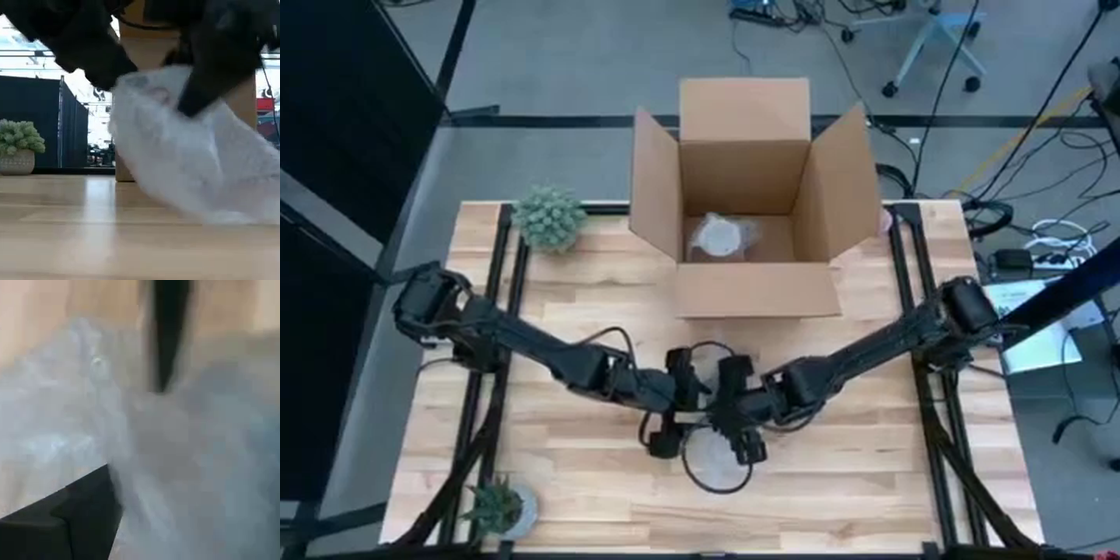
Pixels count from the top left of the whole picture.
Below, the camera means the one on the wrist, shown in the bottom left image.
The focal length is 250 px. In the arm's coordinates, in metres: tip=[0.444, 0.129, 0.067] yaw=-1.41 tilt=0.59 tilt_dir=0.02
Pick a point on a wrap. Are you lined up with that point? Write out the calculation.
Wrap: pixel (183, 435)
Going straight down, the gripper lands at: (183, 469)
Error right in the picture ≈ 0.001 m
Error up in the picture ≈ 0.023 m
Picture right, in the arm's axes = (cos(yaw), sin(yaw)) = (cos(-1.41), sin(-1.41)) = (0.160, -0.987)
Picture up, in the arm's axes = (-sin(yaw), cos(yaw)) = (0.987, 0.160)
Move = error right × picture right + error up × picture up = 0.001 × (0.160, -0.987) + 0.023 × (0.987, 0.160) = (0.023, 0.003) m
Goal = tip + move = (0.444, 0.129) + (0.023, 0.003) = (0.467, 0.132) m
Distance to move = √(0.023² + 0.003²) = 0.023 m
Lined up (within 0.02 m)? 0.023 ≥ 0.02, so no
